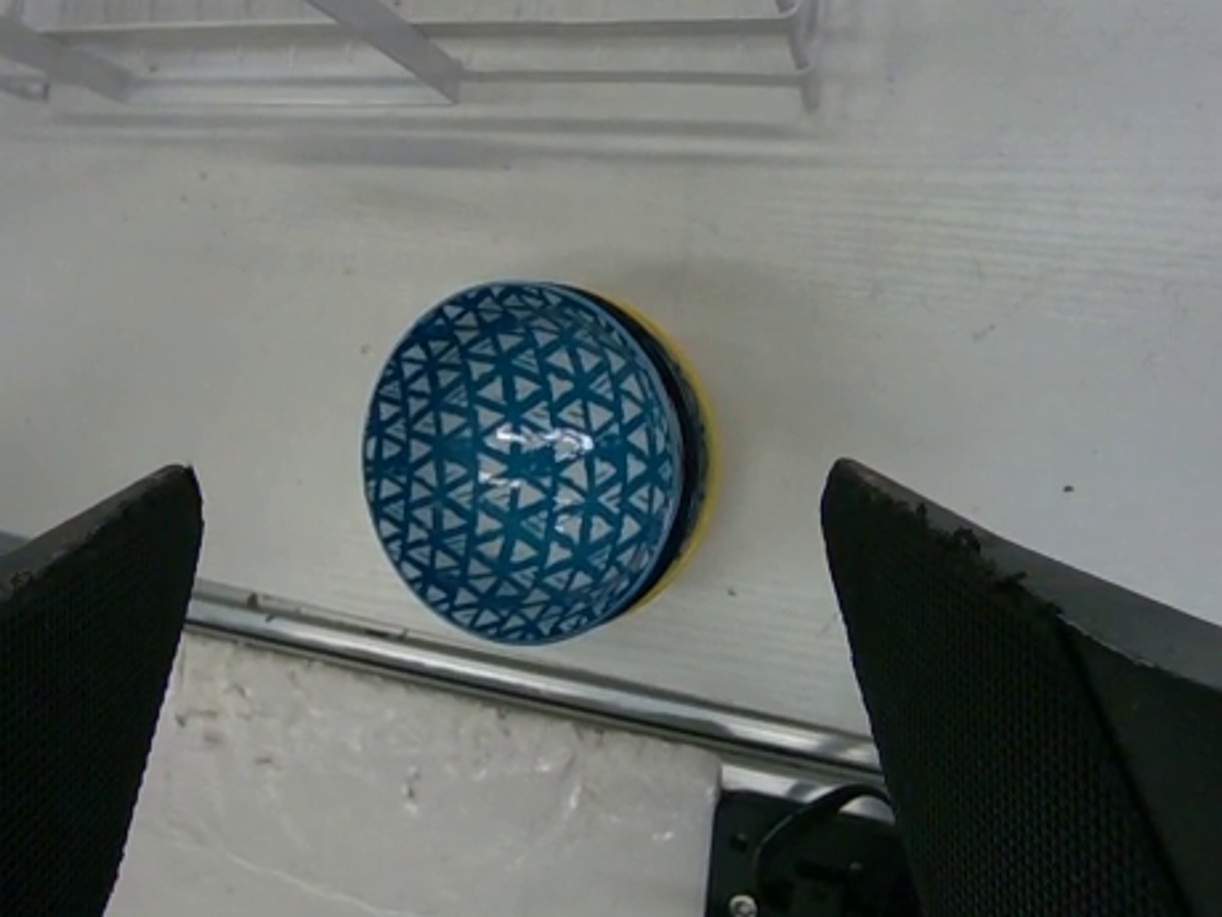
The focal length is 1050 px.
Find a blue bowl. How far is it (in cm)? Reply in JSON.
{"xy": [527, 463], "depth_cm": 38.6}
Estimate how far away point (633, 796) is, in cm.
39.3
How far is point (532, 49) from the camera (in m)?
0.440
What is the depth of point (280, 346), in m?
0.470
